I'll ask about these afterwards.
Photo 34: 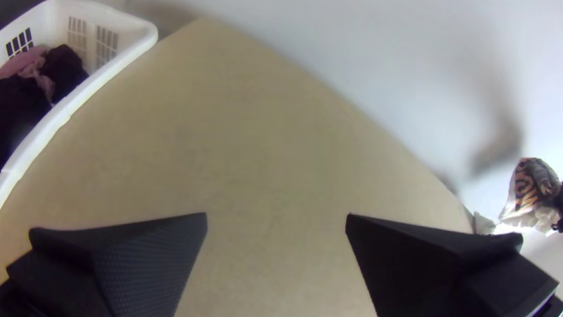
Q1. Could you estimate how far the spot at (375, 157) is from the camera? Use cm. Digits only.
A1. 46.4

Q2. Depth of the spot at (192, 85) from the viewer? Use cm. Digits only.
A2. 32.2

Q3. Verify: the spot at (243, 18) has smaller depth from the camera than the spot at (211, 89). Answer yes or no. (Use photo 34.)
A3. No.

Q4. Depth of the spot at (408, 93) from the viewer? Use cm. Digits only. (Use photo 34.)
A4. 57.8

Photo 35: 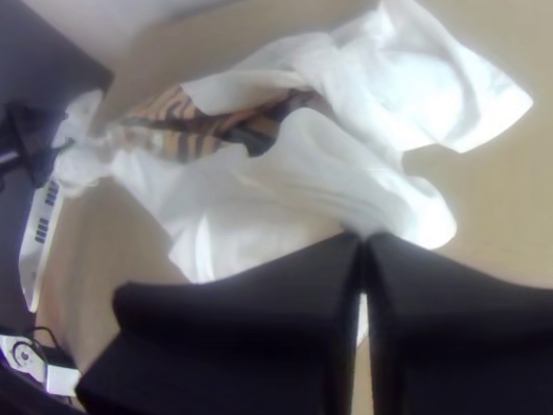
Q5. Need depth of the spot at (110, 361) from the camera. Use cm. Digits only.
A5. 4.2

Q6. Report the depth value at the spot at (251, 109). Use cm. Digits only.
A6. 32.9

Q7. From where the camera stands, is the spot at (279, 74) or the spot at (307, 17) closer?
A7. spot at (279, 74)

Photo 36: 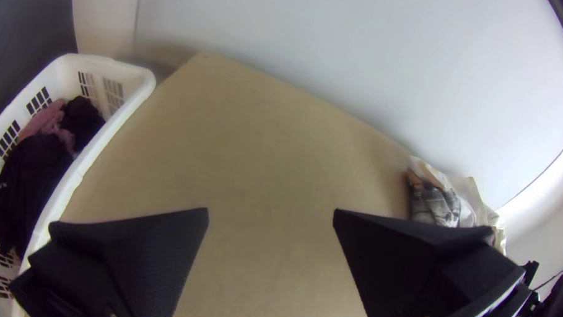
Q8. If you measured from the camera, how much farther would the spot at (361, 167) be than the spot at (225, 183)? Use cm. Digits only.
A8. 11.5

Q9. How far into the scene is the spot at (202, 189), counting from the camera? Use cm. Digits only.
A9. 25.6

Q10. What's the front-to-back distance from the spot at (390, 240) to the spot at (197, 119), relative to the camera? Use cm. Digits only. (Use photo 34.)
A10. 22.4

